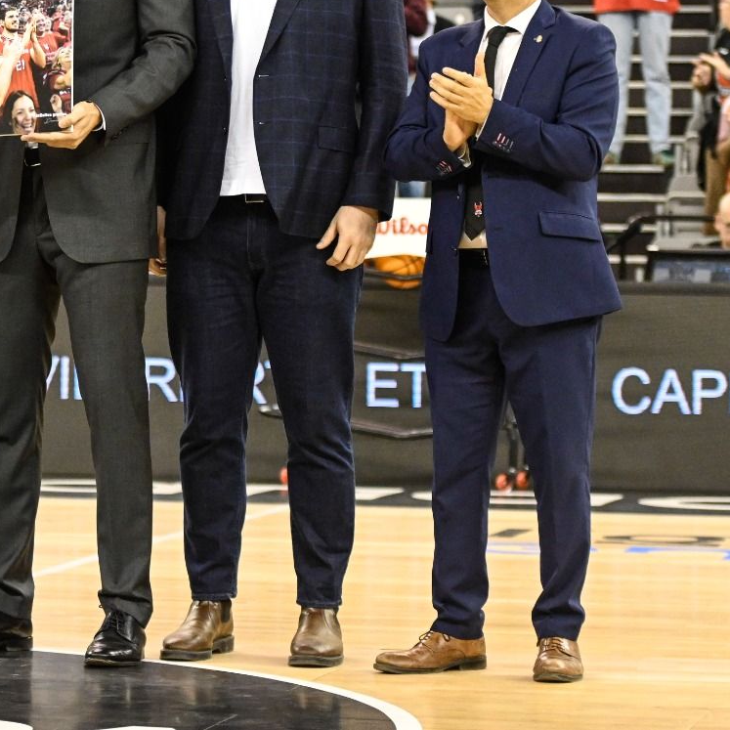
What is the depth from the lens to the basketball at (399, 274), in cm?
1109.4
